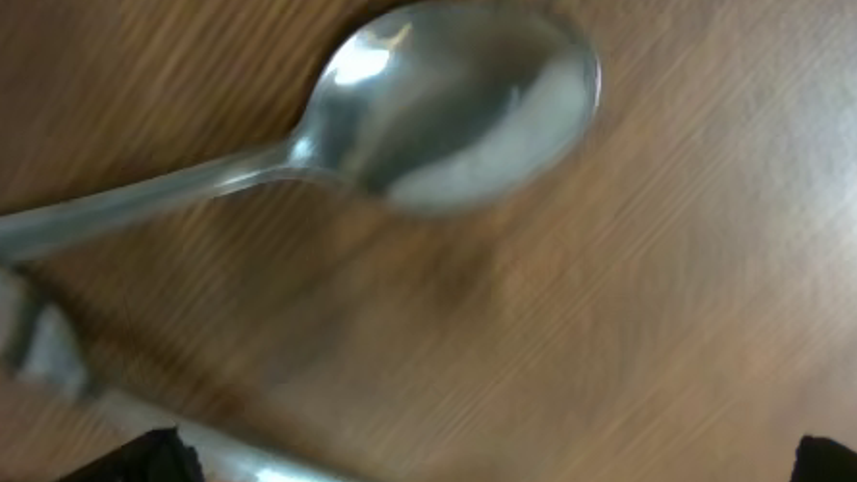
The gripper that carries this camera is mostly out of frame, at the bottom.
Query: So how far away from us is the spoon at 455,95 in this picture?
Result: 0.140 meters
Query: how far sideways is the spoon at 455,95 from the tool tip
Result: Left by 0.007 meters
